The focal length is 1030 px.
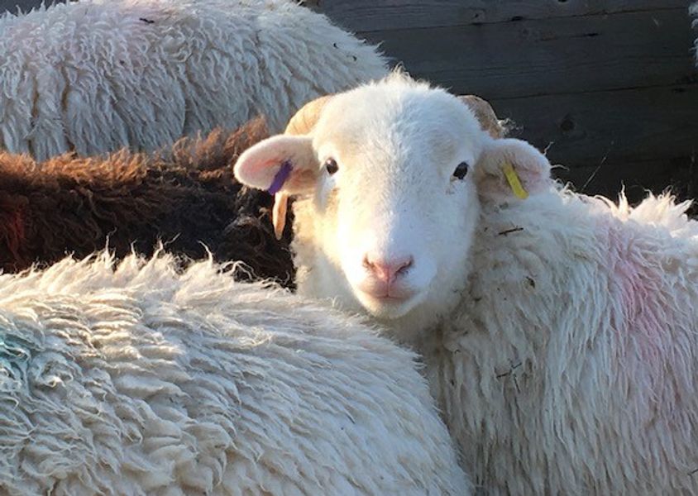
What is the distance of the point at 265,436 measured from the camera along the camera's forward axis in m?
1.63

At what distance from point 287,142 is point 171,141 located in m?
1.34

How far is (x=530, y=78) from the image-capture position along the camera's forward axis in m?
4.73

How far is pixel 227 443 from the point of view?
1.58 meters

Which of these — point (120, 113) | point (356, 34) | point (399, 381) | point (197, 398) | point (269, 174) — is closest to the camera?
point (197, 398)

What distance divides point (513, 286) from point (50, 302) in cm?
102

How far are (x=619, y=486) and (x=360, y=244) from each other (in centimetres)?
72

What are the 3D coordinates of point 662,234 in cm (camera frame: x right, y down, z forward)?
(71, -3, 230)

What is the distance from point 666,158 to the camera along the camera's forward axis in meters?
4.81

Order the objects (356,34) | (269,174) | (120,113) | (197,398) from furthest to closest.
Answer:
1. (356,34)
2. (120,113)
3. (269,174)
4. (197,398)

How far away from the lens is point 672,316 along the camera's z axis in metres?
2.16

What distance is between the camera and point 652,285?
7.21ft

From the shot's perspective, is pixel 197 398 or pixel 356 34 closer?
pixel 197 398

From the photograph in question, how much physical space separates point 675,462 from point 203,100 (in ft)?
7.19

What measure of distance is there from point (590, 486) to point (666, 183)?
2.99 meters

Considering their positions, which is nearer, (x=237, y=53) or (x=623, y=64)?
(x=237, y=53)

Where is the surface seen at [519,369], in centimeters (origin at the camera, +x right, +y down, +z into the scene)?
(37, 26, 220)

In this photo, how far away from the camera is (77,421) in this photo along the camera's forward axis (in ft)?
5.04

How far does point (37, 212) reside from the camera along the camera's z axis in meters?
2.56

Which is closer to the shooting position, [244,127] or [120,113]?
[244,127]

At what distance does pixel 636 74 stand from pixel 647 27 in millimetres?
217

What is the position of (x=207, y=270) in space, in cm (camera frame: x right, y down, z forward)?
(-28, 4, 200)

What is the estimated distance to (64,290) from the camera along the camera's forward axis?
5.96 ft
